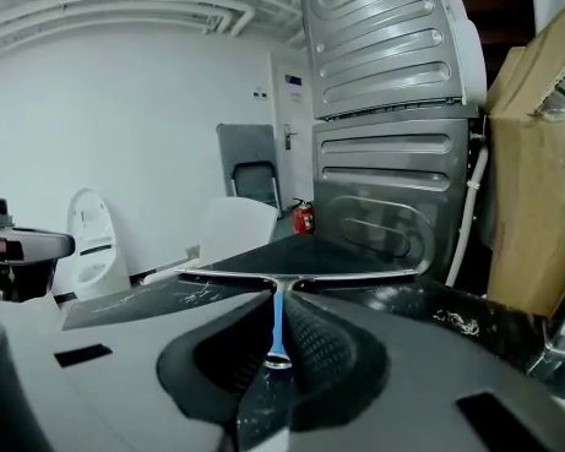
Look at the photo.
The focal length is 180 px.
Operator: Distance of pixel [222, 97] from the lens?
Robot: 66.0 inches.
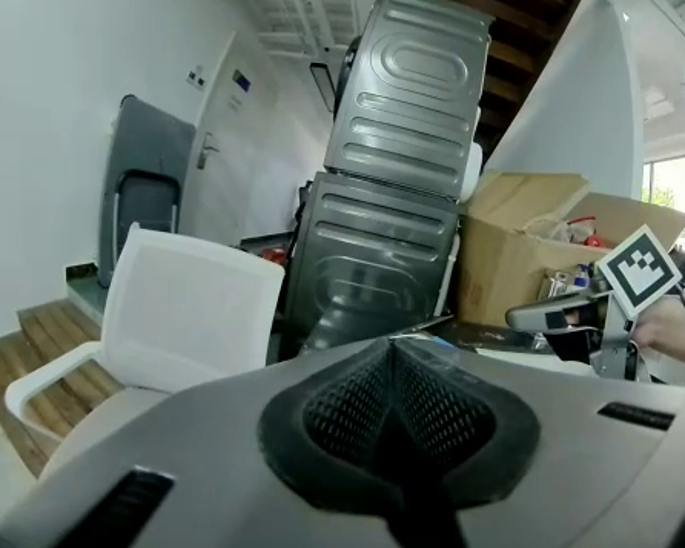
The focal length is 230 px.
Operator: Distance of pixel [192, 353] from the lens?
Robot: 21.9 inches.
